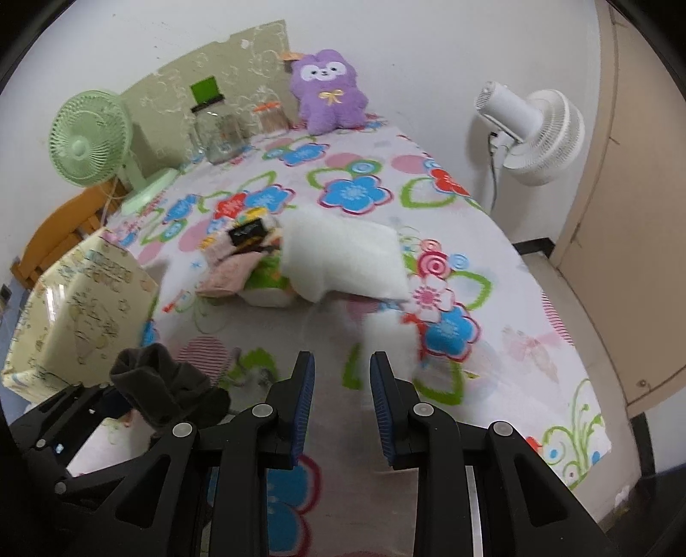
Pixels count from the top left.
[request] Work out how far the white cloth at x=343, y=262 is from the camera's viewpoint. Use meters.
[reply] 0.161 m.
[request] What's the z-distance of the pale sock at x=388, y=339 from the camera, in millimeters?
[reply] 169 mm.
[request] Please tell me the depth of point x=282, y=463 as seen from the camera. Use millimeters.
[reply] 65 mm.
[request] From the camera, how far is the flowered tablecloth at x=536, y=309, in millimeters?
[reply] 159 mm.
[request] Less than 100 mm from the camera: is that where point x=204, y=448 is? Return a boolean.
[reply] True
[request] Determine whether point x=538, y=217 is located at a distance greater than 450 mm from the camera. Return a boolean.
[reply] True
